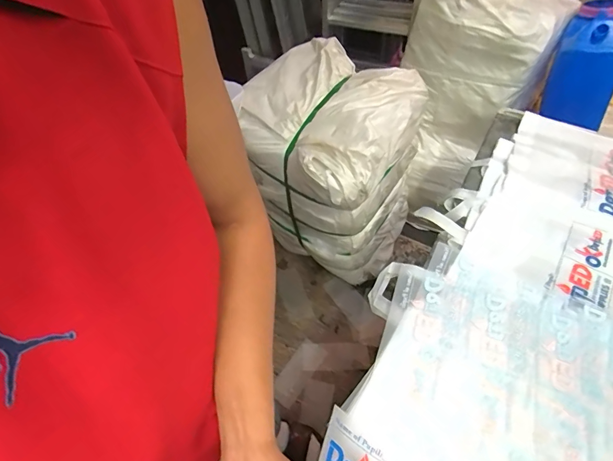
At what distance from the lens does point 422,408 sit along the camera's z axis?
545 millimetres

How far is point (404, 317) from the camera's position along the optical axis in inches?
24.39

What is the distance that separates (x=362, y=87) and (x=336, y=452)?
875mm

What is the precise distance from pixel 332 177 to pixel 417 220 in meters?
0.856

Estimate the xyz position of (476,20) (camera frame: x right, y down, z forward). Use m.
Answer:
(0.525, -0.646, 1.154)

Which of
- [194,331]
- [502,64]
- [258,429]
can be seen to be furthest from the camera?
[502,64]

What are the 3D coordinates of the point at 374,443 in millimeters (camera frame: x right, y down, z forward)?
(93, 292, 514)

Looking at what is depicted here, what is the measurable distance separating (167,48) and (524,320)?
2.100 feet

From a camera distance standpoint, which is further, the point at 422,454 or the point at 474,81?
the point at 474,81

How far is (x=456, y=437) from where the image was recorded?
522 mm

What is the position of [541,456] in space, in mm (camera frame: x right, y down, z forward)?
(311, 297, 495)

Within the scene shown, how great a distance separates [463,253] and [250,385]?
0.470 meters

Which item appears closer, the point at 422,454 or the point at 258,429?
the point at 258,429

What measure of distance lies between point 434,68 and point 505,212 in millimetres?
797

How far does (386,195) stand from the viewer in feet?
3.964

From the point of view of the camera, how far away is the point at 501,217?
743 millimetres

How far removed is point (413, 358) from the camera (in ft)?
1.911

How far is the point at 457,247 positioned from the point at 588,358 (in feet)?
0.840

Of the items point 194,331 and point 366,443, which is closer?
point 194,331

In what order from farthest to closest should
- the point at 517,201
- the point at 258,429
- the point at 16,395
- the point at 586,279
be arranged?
1. the point at 517,201
2. the point at 586,279
3. the point at 258,429
4. the point at 16,395

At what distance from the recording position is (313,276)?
61.79 inches

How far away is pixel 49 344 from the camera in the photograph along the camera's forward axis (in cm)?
21.6

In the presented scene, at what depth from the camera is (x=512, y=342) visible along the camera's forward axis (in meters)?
0.589
